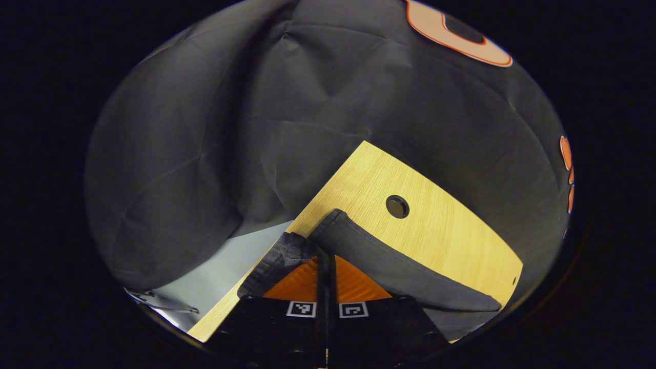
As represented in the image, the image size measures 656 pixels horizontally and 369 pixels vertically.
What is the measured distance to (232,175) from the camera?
45.6 centimetres

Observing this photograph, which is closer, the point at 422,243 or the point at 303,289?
the point at 303,289

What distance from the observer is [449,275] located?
0.712 feet

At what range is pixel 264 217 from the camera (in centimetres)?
76.7

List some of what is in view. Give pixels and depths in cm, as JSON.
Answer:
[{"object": "pale grey floor", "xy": [215, 271], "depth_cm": 63.3}, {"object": "light wooden tabletop", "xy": [441, 230], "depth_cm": 27.7}, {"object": "black cloth wall", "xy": [256, 128], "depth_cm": 40.0}, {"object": "dark grey denim jeans", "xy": [379, 256], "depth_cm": 22.2}]

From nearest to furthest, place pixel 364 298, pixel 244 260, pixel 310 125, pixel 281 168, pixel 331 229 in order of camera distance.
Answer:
1. pixel 364 298
2. pixel 331 229
3. pixel 310 125
4. pixel 281 168
5. pixel 244 260

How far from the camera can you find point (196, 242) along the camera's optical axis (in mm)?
478

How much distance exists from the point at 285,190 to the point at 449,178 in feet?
1.821

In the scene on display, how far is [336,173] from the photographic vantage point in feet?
0.985

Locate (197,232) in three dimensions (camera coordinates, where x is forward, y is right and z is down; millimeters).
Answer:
(450, -488, 191)

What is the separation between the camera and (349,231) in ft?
0.772

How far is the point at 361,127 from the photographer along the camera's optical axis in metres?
0.414

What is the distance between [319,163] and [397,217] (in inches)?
13.67

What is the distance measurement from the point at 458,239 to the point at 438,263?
0.338 feet

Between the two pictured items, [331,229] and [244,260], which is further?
[244,260]

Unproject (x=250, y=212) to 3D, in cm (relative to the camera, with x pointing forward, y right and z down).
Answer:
(67.8, -34.7, 12.5)

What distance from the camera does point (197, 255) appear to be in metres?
0.530

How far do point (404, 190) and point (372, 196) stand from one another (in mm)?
83
